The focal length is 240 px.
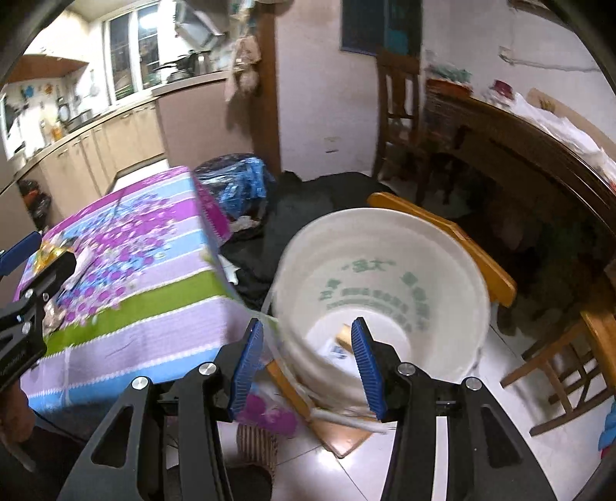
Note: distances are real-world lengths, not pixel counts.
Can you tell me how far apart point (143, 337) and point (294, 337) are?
179 mm

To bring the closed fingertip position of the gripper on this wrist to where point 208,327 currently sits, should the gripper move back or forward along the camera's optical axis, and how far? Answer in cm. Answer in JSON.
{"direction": "forward", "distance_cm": 10.4}

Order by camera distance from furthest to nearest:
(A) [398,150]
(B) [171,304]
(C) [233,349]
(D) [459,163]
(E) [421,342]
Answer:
(A) [398,150]
(D) [459,163]
(E) [421,342]
(B) [171,304]
(C) [233,349]

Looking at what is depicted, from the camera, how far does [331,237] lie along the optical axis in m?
0.35

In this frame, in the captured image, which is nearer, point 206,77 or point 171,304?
point 171,304

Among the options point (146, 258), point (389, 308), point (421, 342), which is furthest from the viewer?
point (389, 308)

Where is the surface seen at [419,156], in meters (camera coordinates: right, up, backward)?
(0.603, 0.574, -1.086)

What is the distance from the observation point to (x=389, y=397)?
0.07 m

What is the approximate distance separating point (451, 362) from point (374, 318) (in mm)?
232

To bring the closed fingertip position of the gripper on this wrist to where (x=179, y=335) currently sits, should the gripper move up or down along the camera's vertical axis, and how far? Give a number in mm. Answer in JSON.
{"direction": "down", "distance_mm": 42}

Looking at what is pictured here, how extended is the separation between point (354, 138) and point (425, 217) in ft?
3.94

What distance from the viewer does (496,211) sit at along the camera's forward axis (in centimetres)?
79.7

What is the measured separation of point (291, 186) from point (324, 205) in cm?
30.9

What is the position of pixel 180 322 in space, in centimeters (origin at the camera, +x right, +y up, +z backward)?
(-14.3, -6.7, -23.5)

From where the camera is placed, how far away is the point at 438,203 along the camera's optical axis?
1.41 meters

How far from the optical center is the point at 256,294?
89.4 centimetres

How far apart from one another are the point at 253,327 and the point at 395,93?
1612 mm

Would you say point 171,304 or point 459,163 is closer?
point 171,304

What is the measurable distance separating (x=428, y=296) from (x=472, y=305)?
0.386 ft

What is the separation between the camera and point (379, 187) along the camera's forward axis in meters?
1.24

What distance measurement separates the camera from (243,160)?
3.195 feet

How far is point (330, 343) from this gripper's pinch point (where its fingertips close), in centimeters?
31.1

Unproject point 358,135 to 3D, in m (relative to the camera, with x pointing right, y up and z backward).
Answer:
(0.312, 0.789, -1.296)

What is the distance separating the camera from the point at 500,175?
0.49 meters

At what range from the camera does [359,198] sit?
1.11m

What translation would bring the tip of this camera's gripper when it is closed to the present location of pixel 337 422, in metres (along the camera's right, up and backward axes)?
(0.026, -0.109, -0.052)

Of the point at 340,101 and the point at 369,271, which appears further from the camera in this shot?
the point at 340,101
